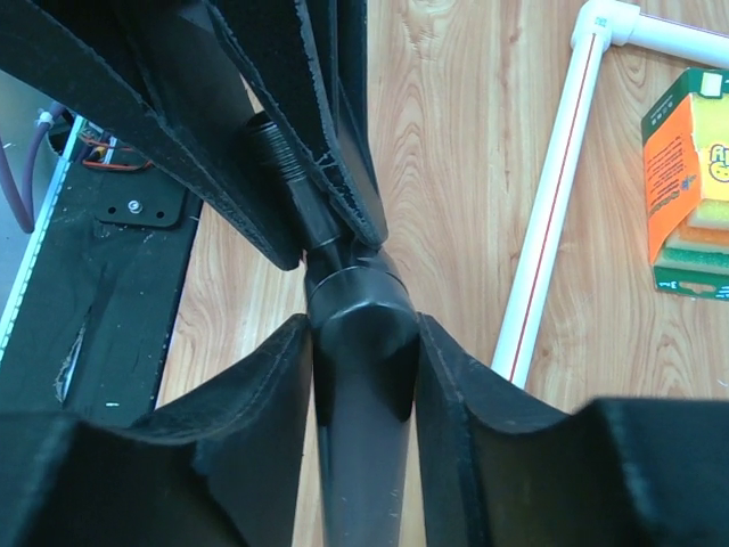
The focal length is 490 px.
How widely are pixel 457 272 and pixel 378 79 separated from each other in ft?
0.653

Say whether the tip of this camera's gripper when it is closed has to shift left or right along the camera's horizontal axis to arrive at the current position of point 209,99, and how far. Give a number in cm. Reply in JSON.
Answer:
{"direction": "left", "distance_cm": 3.0}

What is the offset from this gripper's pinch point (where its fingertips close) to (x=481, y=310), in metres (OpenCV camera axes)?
(0.097, 0.011, 0.226)

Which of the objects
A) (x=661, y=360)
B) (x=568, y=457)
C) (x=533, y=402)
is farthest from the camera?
(x=661, y=360)

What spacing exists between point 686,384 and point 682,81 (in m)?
0.230

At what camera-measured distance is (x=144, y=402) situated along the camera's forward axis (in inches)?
13.78

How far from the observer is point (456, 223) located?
400mm

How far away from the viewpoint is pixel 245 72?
3.64 inches

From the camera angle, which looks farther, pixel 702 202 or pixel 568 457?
pixel 702 202

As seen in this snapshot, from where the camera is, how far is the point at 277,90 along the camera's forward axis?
3.75 inches

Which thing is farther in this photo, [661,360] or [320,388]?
[661,360]

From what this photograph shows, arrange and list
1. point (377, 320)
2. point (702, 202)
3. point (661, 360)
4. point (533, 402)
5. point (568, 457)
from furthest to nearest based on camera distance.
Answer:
point (661, 360)
point (702, 202)
point (377, 320)
point (533, 402)
point (568, 457)

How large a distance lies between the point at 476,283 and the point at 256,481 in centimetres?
32.2

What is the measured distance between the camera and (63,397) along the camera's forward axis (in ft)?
1.137

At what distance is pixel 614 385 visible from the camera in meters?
0.357

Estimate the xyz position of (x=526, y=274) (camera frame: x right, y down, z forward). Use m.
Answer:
(0.120, 0.000, 0.361)

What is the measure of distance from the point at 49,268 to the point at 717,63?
0.598 meters

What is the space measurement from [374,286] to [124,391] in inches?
11.99

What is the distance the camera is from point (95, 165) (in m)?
0.406

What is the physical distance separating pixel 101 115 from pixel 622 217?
0.405 meters

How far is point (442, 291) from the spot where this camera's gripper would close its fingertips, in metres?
0.241

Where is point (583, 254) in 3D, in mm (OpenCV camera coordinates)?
(176, -15, 391)

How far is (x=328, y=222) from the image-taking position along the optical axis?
0.437ft

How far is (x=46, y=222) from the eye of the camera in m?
0.395

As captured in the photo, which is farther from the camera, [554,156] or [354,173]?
[554,156]

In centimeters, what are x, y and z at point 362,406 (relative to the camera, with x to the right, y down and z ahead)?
(0.0, 3.4, 12.4)

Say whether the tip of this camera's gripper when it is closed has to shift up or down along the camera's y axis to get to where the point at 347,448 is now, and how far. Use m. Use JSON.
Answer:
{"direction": "down", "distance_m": 0.030}
